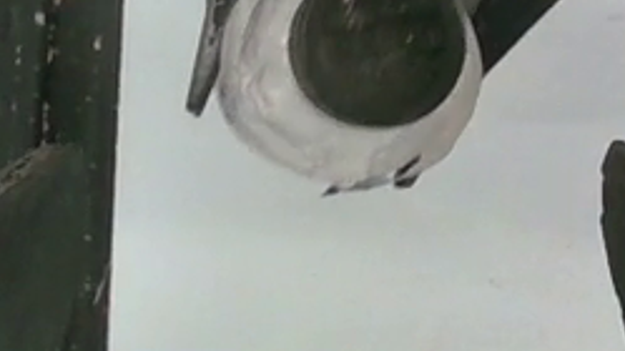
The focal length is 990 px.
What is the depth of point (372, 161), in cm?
19.8
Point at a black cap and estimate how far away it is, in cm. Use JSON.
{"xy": [377, 33], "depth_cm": 16.8}
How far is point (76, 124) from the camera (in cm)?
41.9
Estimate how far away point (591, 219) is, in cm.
45.0
